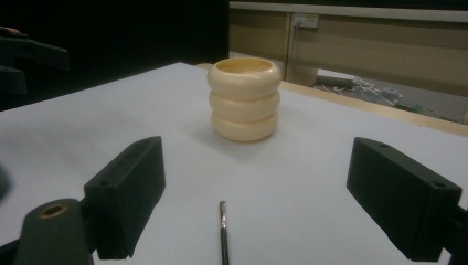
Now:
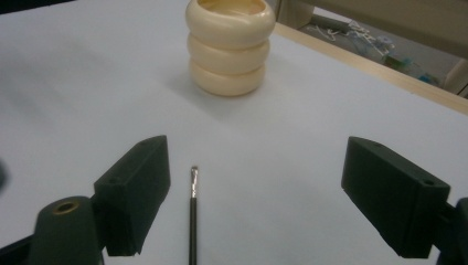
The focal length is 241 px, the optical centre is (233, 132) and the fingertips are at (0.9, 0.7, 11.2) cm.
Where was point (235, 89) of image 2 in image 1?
[253, 135]
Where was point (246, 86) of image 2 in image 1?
[263, 131]
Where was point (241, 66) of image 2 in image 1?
[256, 114]
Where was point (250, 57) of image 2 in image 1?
[263, 106]
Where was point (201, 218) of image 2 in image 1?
[232, 246]
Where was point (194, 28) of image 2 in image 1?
[215, 86]
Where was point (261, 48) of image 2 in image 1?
[272, 98]
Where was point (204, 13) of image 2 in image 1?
[223, 74]
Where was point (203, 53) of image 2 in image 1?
[223, 106]
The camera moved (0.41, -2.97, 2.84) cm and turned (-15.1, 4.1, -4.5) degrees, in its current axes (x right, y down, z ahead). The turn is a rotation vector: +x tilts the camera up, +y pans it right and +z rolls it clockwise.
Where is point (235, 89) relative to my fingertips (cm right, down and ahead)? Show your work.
Match in image 1: (253, 135)
Lens distortion: small
Without the rotation = (253, 135) rotated by (15.1, -4.1, 4.5) degrees = (238, 71)
Parallax in y = 71 - 89 = -18 px
Pixels from centre = 71 - 132 = -61 px
Depth = (focal length · move down - pixels from centre · move ahead) / parallax = (241 · (-2.97) - (-61) · 2.84) / (-18) = (-715.77 - (-173.24)) / (-18) = -542.53 / (-18) = 30.1 cm
Right of the camera = (x - centre x) · depth / focal length = (235 - 233) · 30.1 / 241 = 0.2 cm
Down from the camera = (y - centre y) · depth / focal length = (89 - 132) · 30.1 / 241 = -5.4 cm
Offset = (right, down, depth) - fingertips = (0.2, -5.4, 30.1) - (0.9, 0.7, 11.2) = (-0.7, -6.1, 18.9) cm
Is that point where the fingertips would close? no
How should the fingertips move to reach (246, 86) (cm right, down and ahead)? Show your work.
Match in image 1: (263, 131)
Lens distortion: small
Without the rotation = (263, 131) rotated by (15.1, -4.1, 4.5) degrees = (249, 68)
Parallax in y = 68 - 86 = -18 px
Pixels from centre = 68 - 132 = -64 px
Depth = (focal length · move down - pixels from centre · move ahead) / parallax = (241 · (-2.97) - (-64) · 2.84) / (-18) = (-715.77 - (-181.76)) / (-18) = -534.01 / (-18) = 29.7 cm
Right of the camera = (x - centre x) · depth / focal length = (246 - 233) · 29.7 / 241 = 1.6 cm
Down from the camera = (y - centre y) · depth / focal length = (86 - 132) · 29.7 / 241 = -5.7 cm
Offset = (right, down, depth) - fingertips = (1.6, -5.7, 29.7) - (0.9, 0.7, 11.2) = (0.7, -6.4, 18.5) cm
Is that point where the fingertips would close? no
